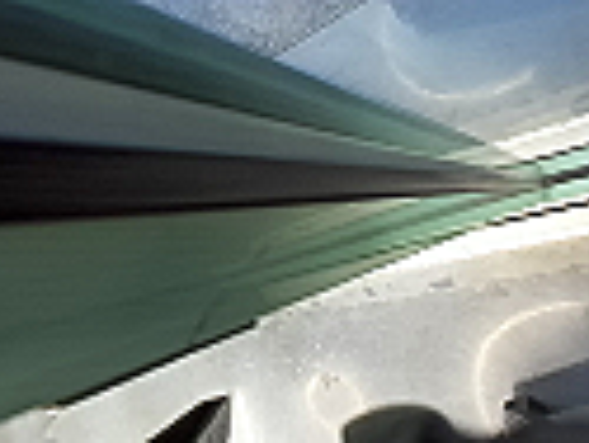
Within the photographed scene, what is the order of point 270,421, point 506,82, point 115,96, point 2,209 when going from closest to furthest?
point 2,209 → point 115,96 → point 506,82 → point 270,421

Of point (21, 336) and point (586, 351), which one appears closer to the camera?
point (21, 336)

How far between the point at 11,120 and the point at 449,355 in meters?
1.074

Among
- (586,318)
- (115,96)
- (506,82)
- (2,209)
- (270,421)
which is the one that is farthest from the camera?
(270,421)

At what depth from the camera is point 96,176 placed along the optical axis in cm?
11.8

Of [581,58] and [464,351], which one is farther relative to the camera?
[464,351]

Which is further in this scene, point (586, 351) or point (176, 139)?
point (586, 351)

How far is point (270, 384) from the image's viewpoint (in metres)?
1.357

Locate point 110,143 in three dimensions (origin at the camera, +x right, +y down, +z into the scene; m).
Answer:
(-0.053, -0.022, 0.125)

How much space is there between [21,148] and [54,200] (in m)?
0.014

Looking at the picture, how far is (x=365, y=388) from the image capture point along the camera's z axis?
1163 mm

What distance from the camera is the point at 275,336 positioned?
132.8 centimetres

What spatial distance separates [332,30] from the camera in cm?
120.1

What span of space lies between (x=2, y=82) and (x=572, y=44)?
3.477 ft

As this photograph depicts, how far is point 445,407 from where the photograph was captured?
3.394ft

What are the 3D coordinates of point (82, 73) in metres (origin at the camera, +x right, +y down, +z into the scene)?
(-0.065, -0.046, 0.133)

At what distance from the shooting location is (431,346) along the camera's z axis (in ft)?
3.424

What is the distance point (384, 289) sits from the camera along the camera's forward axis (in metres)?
1.104

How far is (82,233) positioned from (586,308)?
99.5 centimetres

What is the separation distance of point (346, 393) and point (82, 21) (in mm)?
1218

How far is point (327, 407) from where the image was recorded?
1.241m

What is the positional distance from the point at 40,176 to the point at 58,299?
1.58 inches

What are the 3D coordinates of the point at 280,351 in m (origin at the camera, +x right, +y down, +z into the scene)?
(-0.043, 0.402, 1.321)
